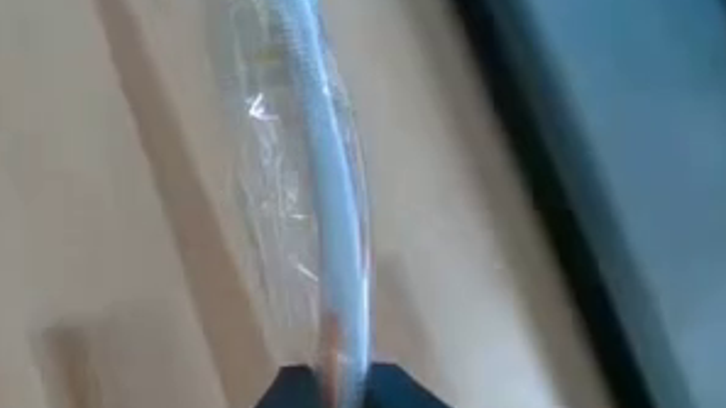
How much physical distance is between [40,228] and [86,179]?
0.018 meters

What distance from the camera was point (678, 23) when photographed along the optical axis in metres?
2.364

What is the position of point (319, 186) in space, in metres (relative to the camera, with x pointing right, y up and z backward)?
(-0.007, 0.002, -0.113)

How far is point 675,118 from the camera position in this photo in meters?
2.164

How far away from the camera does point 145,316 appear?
0.624ft

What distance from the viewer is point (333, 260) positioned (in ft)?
0.354

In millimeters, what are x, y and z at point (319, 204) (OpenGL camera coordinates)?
(-6, 0, -112)

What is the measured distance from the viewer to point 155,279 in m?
0.196

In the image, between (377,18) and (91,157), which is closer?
(91,157)

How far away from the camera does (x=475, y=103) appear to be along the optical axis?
296 mm

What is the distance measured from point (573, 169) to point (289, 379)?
20.8 cm

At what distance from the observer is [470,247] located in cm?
26.7

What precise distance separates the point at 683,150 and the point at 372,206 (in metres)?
2.042

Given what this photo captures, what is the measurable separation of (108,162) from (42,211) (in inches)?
0.91

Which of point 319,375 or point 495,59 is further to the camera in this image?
point 495,59

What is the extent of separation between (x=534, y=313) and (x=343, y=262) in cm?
17.9

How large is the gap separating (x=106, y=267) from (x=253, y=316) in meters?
0.042

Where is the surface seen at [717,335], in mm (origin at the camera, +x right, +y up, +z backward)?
(818, -311, -1915)

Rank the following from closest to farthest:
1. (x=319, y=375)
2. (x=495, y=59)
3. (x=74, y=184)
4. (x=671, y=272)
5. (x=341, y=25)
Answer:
(x=319, y=375), (x=74, y=184), (x=341, y=25), (x=495, y=59), (x=671, y=272)

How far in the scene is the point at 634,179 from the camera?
6.360 feet

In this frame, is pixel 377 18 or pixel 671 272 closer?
pixel 377 18

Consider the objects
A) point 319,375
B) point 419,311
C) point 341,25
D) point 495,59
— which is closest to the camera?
point 319,375

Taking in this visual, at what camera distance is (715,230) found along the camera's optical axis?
2076 mm
